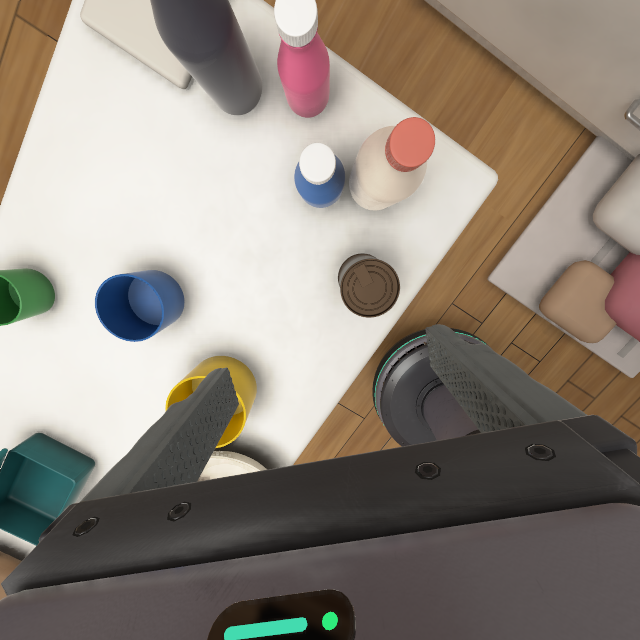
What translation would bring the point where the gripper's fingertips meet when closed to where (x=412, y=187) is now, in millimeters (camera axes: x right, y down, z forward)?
(83, -153, 128)

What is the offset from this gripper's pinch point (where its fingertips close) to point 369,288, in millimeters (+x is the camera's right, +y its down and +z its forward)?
(52, -62, 190)

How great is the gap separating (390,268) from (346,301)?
6.2cm

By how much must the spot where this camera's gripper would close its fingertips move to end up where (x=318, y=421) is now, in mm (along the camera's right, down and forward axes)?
(-7, 137, 344)

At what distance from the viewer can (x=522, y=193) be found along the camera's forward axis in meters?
1.099

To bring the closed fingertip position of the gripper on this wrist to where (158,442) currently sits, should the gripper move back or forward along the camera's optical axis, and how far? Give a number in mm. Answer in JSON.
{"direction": "back", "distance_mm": 66}

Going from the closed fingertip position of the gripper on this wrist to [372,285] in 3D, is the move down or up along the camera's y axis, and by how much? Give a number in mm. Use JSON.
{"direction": "up", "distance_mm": 66}

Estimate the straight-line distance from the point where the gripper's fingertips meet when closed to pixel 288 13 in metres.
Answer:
0.277

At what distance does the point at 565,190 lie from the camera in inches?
42.15

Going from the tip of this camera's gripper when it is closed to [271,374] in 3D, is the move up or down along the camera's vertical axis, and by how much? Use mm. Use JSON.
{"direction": "down", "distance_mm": 58}

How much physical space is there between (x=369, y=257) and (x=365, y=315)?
0.229ft

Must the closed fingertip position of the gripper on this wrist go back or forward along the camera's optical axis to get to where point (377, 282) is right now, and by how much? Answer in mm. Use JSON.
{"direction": "forward", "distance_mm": 188}

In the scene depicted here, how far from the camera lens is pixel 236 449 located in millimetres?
544

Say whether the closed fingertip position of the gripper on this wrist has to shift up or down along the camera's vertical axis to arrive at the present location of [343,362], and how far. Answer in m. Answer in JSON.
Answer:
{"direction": "down", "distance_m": 0.038}

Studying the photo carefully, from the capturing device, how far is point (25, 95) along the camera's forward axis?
106.2 centimetres

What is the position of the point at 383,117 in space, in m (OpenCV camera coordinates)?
(0.080, -0.256, 0.414)

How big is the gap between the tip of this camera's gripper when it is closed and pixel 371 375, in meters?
1.131

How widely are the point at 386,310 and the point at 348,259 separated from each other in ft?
0.353

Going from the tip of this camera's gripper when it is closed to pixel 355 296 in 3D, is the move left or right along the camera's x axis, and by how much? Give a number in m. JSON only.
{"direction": "right", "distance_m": 0.036}

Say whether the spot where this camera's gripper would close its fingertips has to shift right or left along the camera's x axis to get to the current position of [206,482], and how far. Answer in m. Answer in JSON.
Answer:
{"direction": "left", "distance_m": 0.030}
